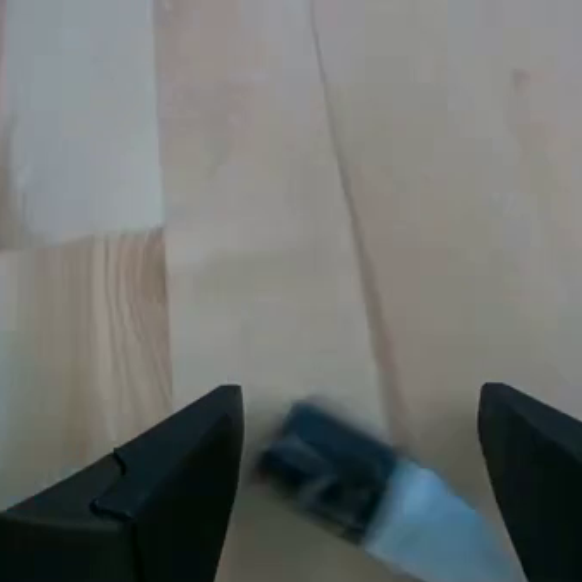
Aligning with the small dark food coloring bottle at (345, 486). Lateral correction? Vertical correction (meters)? Roughly is fine. Answer: left by 0.00; down by 0.01
